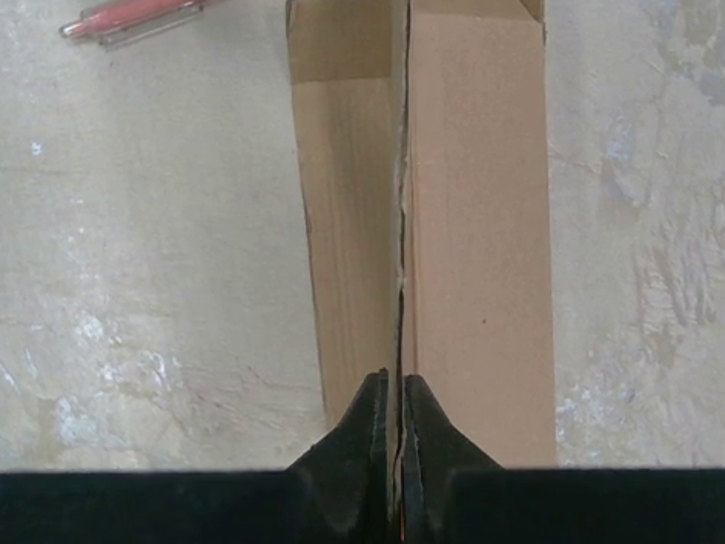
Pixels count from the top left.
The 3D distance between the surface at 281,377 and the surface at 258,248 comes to 60 mm.
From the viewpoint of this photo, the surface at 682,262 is 315 mm away.
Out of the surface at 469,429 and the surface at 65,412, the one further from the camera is the surface at 65,412.
